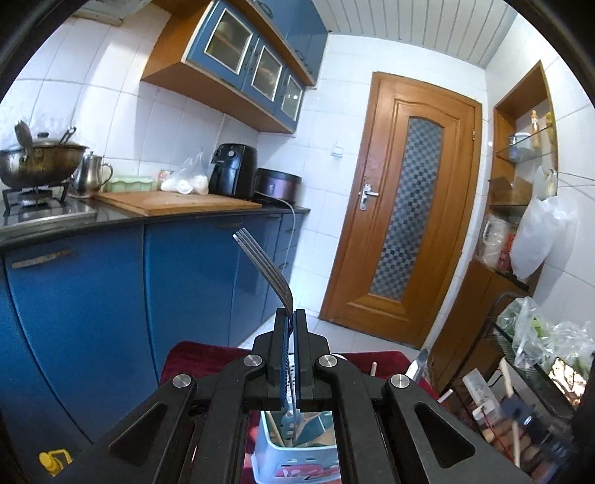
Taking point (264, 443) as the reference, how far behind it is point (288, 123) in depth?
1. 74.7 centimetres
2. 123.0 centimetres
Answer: 2. 123.0 centimetres
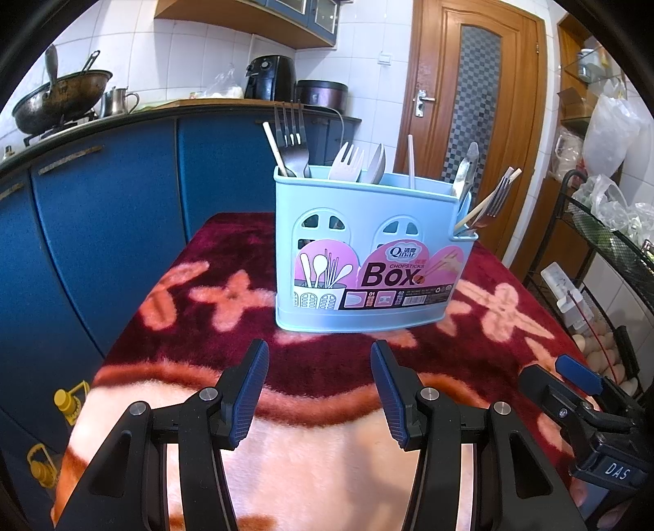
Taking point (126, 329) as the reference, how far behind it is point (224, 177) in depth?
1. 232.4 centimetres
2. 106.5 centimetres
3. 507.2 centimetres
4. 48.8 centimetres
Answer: 4. 48.8 centimetres
